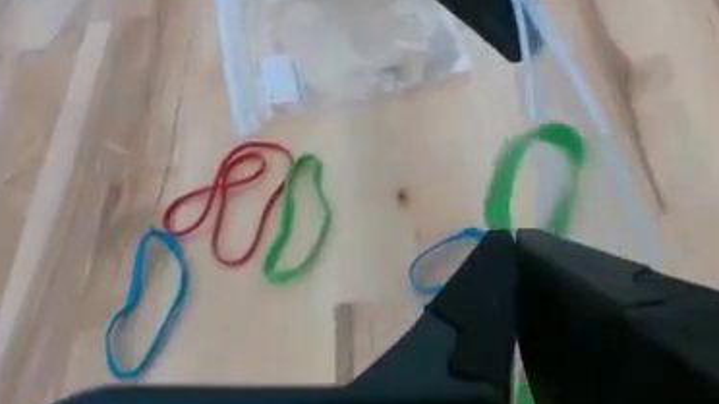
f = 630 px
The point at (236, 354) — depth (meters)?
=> 0.324
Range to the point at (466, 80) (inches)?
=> 15.1
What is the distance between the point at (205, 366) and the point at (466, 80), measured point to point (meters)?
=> 0.218
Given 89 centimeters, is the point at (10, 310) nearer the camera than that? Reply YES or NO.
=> YES
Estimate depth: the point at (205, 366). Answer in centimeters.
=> 32.5
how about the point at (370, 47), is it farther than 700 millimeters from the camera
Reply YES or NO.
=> NO
